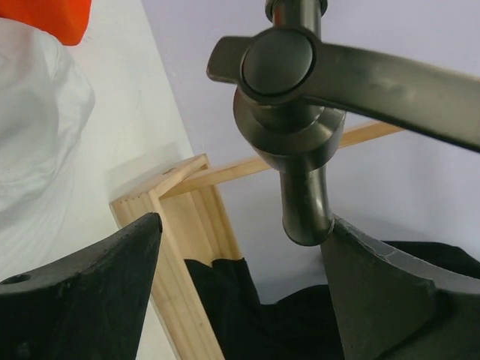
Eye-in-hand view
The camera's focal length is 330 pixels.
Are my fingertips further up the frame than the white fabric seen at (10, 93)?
no
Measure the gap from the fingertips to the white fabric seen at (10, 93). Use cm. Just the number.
14.0
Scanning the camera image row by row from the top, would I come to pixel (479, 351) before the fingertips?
no
